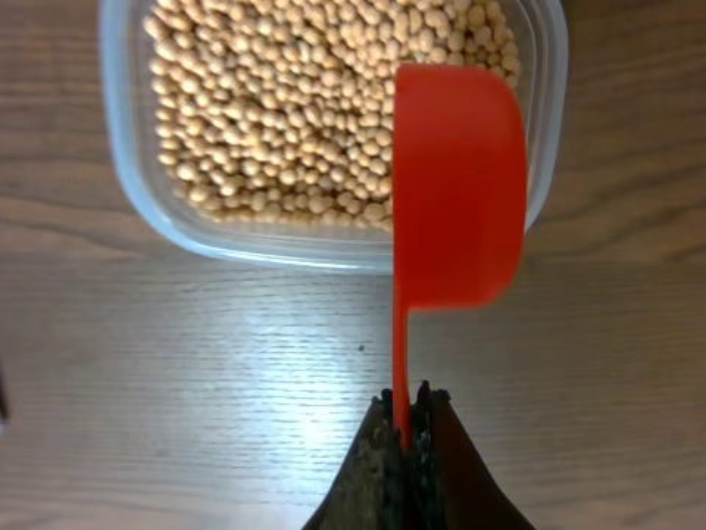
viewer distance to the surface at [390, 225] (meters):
0.197
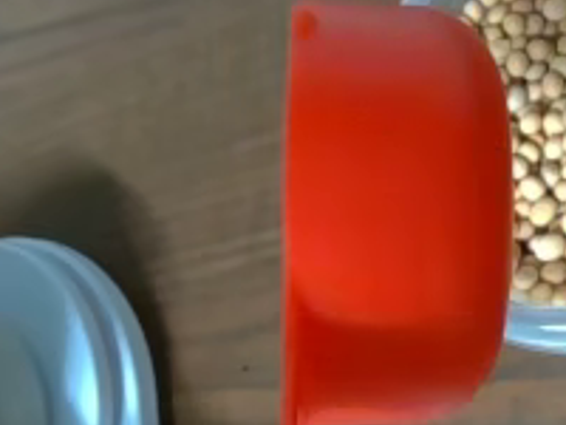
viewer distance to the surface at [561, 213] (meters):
0.241
